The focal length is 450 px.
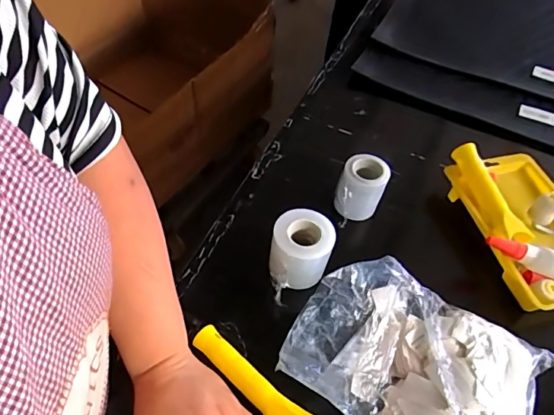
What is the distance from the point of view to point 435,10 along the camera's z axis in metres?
0.844

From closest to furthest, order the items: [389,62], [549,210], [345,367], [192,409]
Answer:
[192,409], [345,367], [549,210], [389,62]

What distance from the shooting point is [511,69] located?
774mm

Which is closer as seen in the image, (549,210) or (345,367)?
(345,367)

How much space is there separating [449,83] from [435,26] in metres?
0.131

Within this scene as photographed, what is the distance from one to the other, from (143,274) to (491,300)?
0.420 m

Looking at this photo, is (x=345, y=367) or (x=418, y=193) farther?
(x=418, y=193)

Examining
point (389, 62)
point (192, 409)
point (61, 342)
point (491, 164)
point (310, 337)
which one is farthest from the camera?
point (389, 62)

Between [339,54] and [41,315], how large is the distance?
2.253 feet

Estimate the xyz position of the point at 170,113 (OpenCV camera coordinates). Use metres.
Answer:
(-0.285, -0.241, 1.166)

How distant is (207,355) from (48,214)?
0.245 m

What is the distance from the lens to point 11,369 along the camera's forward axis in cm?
19.2

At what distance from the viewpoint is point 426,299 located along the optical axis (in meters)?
0.462

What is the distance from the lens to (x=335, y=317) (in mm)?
468

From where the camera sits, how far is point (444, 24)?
817 millimetres

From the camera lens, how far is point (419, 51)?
2.561 ft

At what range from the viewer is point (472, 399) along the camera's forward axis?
39.3 cm

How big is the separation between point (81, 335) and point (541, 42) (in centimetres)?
84.6

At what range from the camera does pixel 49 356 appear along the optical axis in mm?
224

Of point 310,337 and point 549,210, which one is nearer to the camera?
point 310,337

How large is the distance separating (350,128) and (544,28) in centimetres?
42.0

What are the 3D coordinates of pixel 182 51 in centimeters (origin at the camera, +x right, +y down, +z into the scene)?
(-37.9, -59.7, 175.4)

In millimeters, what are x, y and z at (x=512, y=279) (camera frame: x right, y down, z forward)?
(252, 82, 513)
